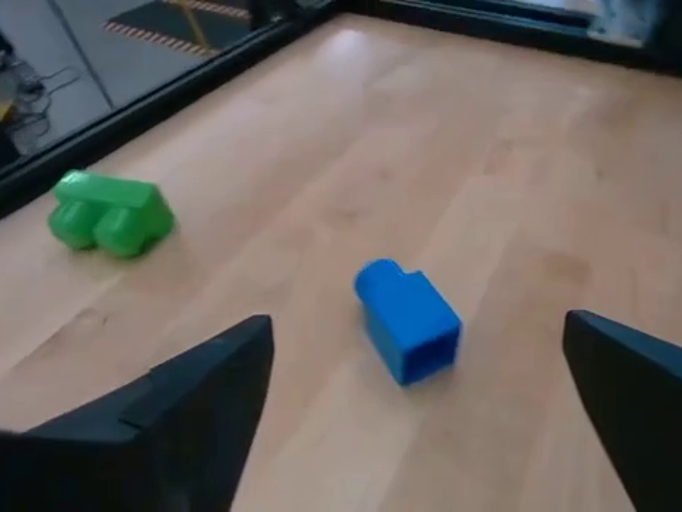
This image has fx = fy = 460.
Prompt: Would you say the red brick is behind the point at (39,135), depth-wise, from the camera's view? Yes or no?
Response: This image doesn't seem to have a red brick in it.

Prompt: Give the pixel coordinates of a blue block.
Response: (407,320)

